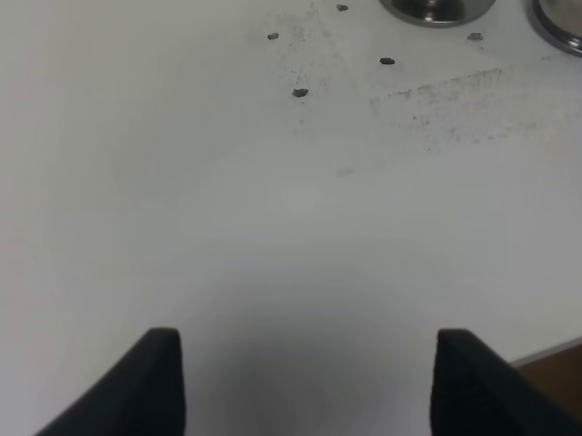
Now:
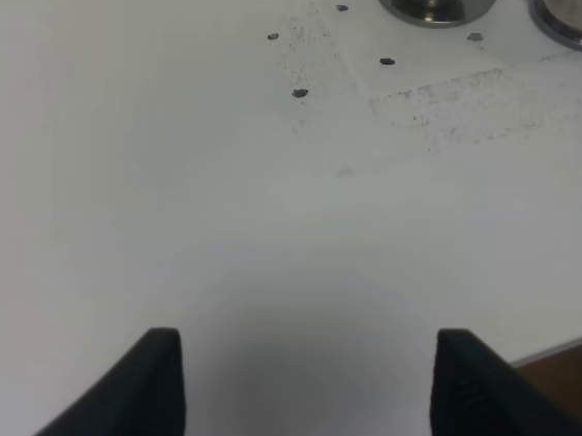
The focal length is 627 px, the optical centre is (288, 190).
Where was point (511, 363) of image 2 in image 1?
[510, 362]
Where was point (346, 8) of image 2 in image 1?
[346, 8]
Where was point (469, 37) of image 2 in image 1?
[469, 37]
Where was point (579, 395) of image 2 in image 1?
[578, 395]
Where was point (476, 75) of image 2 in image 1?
[475, 76]
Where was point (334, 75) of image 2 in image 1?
[334, 75]
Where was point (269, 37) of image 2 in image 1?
[268, 37]
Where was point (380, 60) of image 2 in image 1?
[381, 60]
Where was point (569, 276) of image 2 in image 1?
[568, 276]
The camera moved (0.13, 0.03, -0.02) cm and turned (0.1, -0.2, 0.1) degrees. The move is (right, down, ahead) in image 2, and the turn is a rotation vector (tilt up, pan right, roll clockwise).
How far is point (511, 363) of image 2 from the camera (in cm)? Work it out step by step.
In image 1: (510, 362)
Lens distortion: small
Corrected for the turn = (510, 362) rotated by (-0.1, 0.2, -0.1) degrees = (513, 363)
Parallax in x = 513 − 511 = 2 px, too small to triangulate
Depth ≈ 33.4 cm
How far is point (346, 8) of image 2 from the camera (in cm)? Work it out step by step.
In image 1: (346, 8)
Lens distortion: small
Corrected for the turn = (346, 8) rotated by (-0.1, 0.2, -0.1) degrees = (348, 9)
Parallax in x = 348 − 346 = 2 px, too small to triangulate
Depth ≈ 48.8 cm
